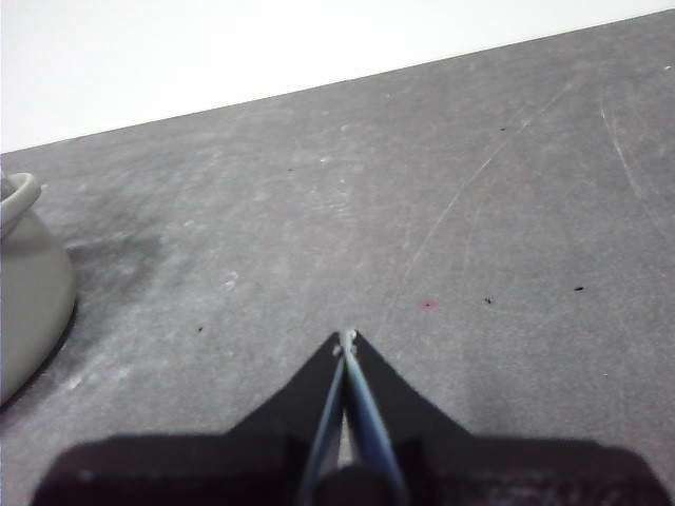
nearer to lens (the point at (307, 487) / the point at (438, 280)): point at (307, 487)
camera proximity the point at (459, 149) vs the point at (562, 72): point at (459, 149)
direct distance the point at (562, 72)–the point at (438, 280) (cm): 39
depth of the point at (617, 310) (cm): 26
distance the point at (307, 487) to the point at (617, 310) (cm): 25
